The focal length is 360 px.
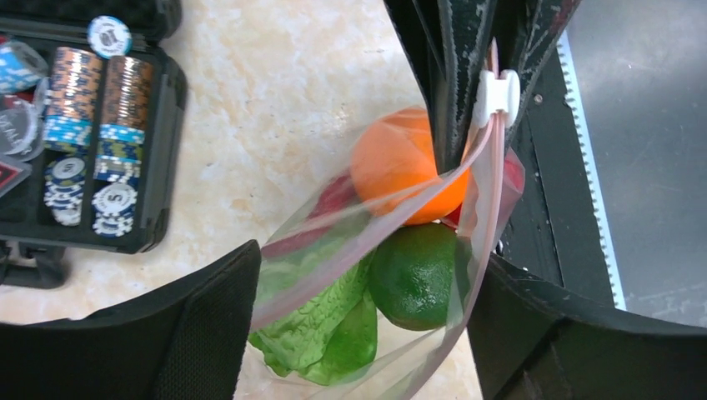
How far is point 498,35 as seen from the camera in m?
0.098

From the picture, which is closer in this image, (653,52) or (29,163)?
(29,163)

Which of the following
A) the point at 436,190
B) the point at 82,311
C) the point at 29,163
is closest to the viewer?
the point at 436,190

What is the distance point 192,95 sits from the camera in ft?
1.350

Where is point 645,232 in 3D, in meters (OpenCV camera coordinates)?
(0.331, 0.038, 0.411)

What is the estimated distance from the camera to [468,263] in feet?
0.424

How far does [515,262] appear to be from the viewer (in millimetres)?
407

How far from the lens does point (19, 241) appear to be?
353 mm

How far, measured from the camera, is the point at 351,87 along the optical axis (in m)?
0.416

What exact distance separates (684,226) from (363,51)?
0.423 metres

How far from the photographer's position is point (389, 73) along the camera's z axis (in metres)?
0.418

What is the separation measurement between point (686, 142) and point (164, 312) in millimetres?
550

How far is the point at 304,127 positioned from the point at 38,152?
0.264 metres

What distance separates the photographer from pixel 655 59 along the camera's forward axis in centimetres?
41.8

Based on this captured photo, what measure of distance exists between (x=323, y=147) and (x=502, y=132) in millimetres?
326

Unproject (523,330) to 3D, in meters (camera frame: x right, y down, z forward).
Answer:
(0.040, 0.032, 0.088)

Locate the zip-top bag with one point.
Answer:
[292,242]

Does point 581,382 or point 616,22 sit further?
point 616,22
